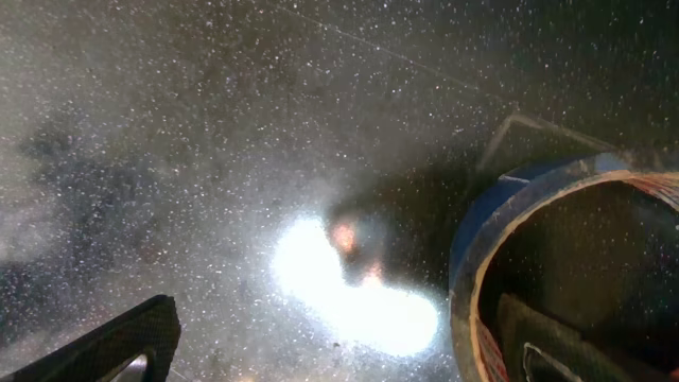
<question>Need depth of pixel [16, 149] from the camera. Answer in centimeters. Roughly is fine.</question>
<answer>22cm</answer>
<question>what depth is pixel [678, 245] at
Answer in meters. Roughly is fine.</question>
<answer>0.12m</answer>
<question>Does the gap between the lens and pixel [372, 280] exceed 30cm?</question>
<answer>no</answer>
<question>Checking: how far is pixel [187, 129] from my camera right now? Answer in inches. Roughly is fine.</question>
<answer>7in</answer>
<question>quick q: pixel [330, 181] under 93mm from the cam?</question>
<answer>no</answer>
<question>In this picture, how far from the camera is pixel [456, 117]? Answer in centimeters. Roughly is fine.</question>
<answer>14cm</answer>
